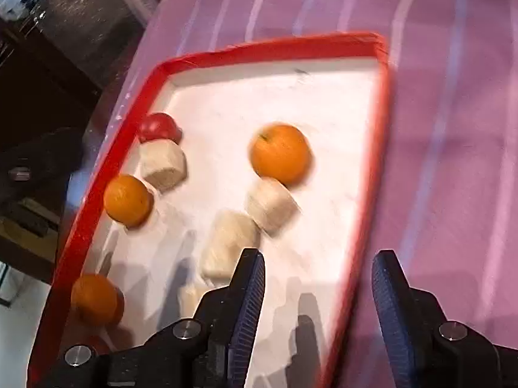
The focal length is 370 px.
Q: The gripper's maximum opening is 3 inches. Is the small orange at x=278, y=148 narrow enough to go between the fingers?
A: yes
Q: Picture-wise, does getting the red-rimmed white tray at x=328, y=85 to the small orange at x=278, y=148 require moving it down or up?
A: down
